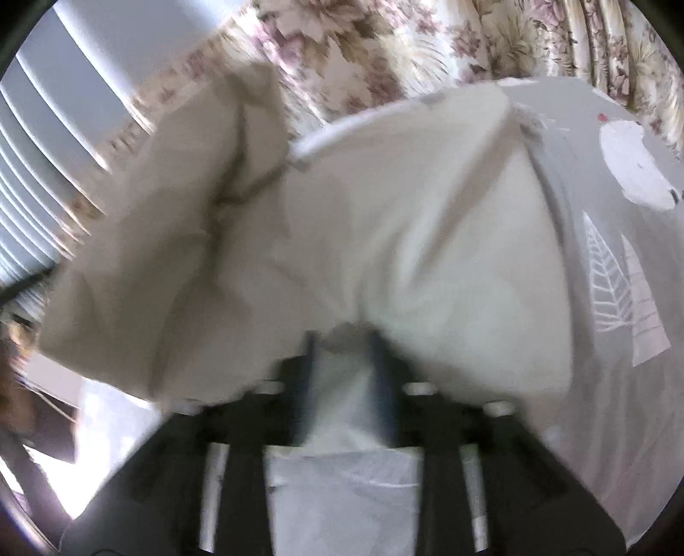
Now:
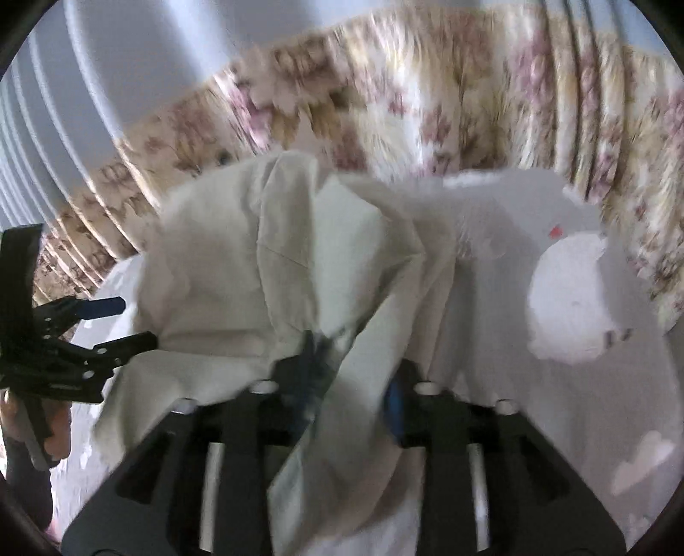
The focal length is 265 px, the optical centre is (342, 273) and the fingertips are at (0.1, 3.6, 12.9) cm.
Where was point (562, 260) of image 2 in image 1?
[614, 136]
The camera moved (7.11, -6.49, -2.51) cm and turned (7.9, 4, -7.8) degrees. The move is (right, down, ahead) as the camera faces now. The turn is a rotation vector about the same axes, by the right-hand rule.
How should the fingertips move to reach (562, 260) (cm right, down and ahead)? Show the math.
Match in image 1: (614, 136)
Lens distortion: too large to triangulate
Estimated depth ~ 17.2 cm
Right of the camera ~ 19.3 cm
Down from the camera ~ -1.2 cm
Offset = (right, down, depth) - fingertips = (19.3, -1.2, 17.2) - (0.1, 3.6, 12.9) = (19.2, -4.8, 4.3) cm
Between the fingers? no
